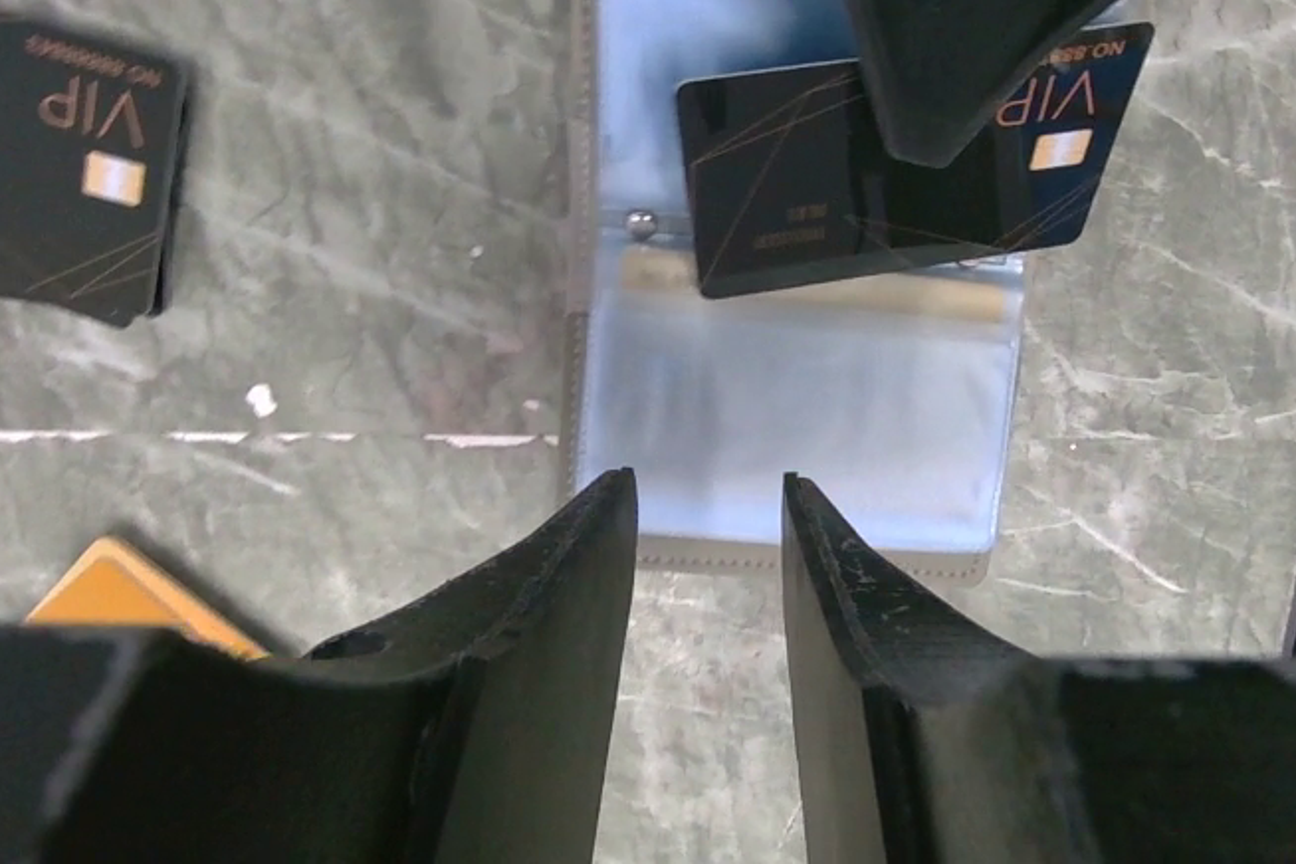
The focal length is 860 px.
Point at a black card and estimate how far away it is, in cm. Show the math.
Pixel: (42, 106)
Edge pixels: (14, 295), (49, 24)
Apparent size = √((49 - 14)² + (295 - 24)²) = 273 px
Real size ≈ 5.6 cm
Distance from the camera = focal length × real size / apparent size = 860 × 5.6 / 273 = 17.6 cm
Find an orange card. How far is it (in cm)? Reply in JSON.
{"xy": [111, 591], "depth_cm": 19.4}
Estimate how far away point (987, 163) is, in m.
0.169
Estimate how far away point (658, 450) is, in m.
0.202
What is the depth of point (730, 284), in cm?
18.1
